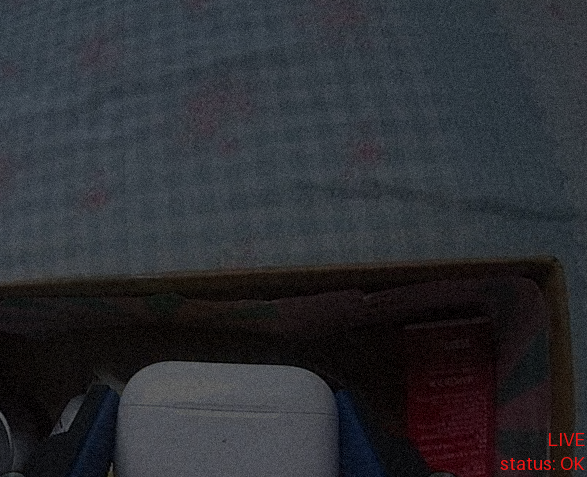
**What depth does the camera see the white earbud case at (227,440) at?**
Approx. 0.100 meters.

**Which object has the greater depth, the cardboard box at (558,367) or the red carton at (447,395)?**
The red carton.

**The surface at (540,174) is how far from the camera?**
Approx. 0.231 meters.

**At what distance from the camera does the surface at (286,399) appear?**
Approx. 0.106 meters.

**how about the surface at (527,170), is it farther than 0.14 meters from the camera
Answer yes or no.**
Yes.

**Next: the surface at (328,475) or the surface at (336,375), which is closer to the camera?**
The surface at (328,475).

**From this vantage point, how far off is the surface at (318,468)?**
Approx. 0.100 meters.

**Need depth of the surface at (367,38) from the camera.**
Approx. 0.261 meters.

